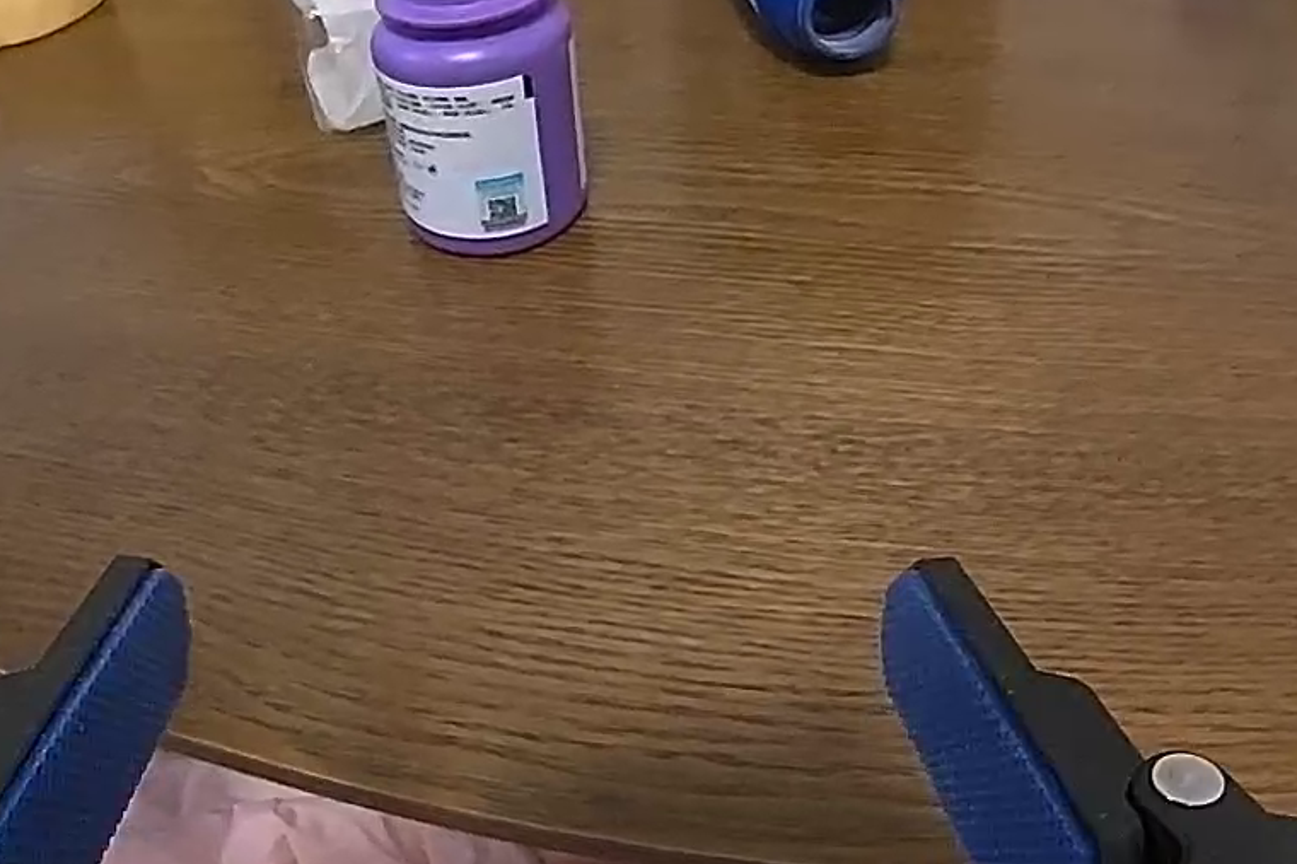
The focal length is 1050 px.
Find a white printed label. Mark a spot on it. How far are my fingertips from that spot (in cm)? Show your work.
Where the fingertips would meet: at (544, 569), depth: about 12.9 cm
White printed label: at (461, 145), depth: about 31.1 cm
Forward = object depth - fingertip depth = 31.1 - 12.9 = 18.2 cm
Right of the fingertips: about -2.3 cm
Down from the fingertips: about -7.6 cm
Total distance = sqrt(forward^2 + right^2 + down^2) = sqrt(18.2^2 + (-2.3)^2 + (-7.6)^2) = 19.9 cm
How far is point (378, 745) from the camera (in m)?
0.210
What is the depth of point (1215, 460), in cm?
23.7
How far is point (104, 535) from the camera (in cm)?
26.3
